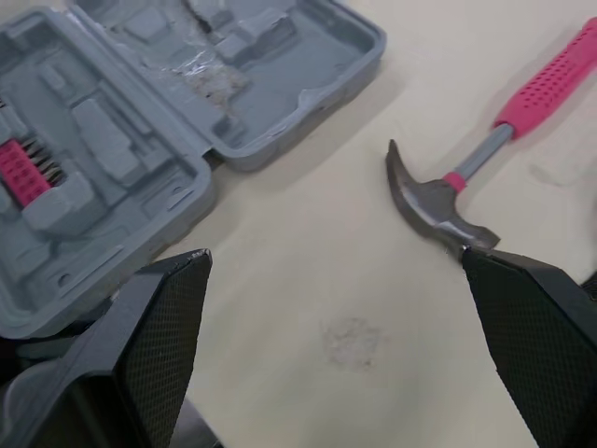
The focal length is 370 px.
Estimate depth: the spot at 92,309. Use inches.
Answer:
6.8
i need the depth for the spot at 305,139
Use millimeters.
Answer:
210
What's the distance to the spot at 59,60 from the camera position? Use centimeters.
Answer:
24.6
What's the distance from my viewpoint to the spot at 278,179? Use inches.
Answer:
7.9
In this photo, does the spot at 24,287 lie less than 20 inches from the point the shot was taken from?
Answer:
Yes
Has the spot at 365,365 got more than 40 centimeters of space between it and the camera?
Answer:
No
